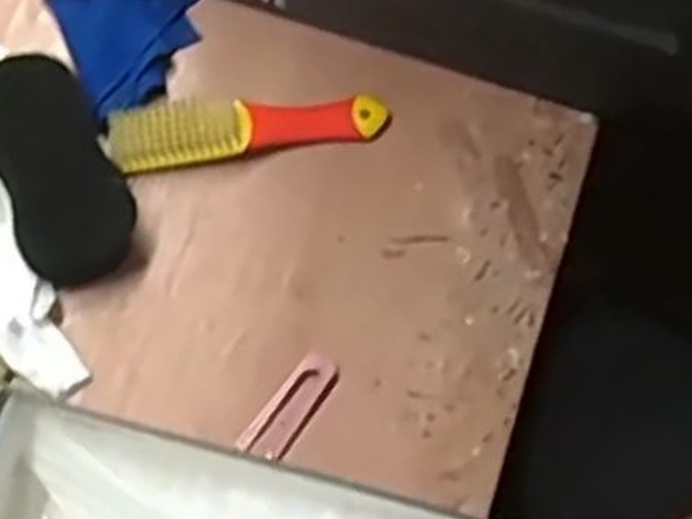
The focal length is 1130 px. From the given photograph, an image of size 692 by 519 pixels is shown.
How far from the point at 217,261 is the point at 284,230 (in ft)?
0.136

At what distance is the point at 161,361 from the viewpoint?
2.014ft

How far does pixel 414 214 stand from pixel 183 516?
0.733ft

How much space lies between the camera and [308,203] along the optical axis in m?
0.647

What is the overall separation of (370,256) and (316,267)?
0.031 meters

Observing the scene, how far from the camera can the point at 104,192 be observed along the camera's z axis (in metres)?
0.618

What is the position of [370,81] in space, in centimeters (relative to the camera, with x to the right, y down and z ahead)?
(1.5, -10.6, 67.4)

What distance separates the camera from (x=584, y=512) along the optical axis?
27.10 inches

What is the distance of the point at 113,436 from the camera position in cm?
53.2

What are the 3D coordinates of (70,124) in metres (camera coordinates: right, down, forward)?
(-0.153, -0.075, 0.618)

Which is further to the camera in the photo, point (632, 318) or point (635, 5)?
point (632, 318)

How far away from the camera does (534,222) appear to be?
2.153 ft

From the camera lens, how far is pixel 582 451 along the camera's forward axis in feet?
2.247

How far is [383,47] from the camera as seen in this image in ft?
2.216

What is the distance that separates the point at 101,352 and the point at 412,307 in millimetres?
173

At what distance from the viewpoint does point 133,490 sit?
528 mm

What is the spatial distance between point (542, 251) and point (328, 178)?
0.416ft

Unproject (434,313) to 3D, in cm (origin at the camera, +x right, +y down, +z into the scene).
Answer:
(4.8, 3.0, 63.4)

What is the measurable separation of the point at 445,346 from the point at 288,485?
142 millimetres

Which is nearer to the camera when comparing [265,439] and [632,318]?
[265,439]
